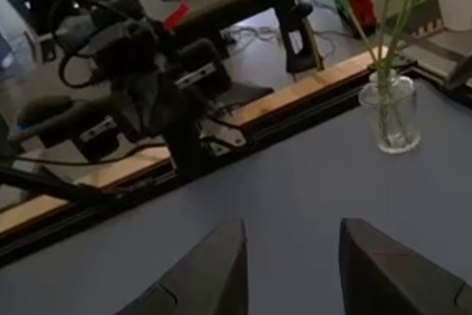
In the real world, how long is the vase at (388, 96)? 93 mm
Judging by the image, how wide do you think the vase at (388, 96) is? 58 mm
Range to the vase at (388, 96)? 631 mm
